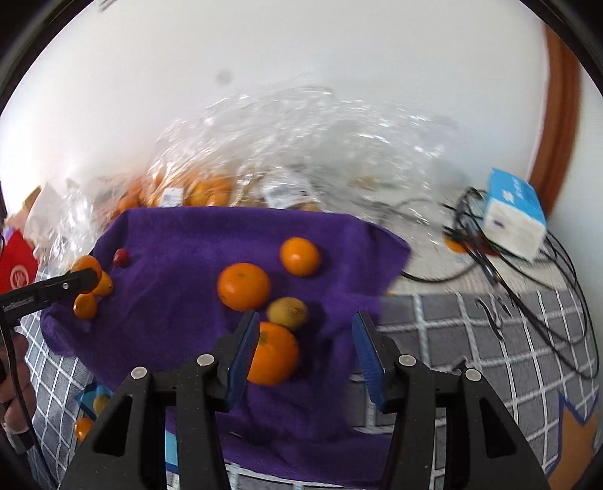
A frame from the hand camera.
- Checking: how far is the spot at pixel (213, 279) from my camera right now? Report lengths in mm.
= 210
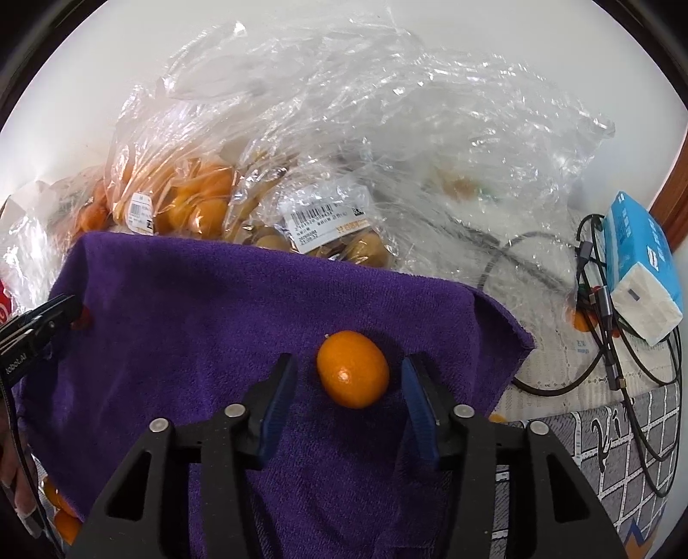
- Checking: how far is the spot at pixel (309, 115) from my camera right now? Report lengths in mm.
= 156
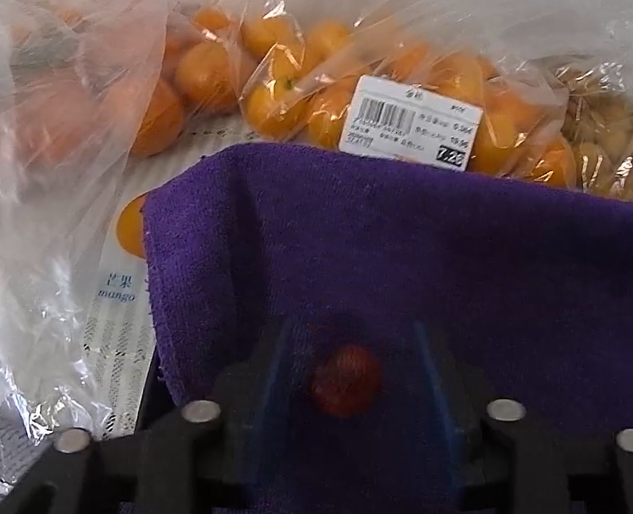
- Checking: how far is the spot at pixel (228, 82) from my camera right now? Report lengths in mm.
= 199
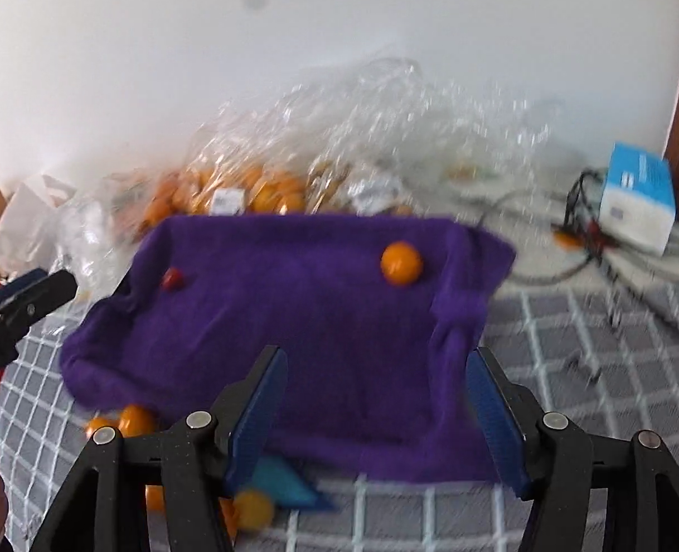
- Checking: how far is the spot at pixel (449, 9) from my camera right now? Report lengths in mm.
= 284
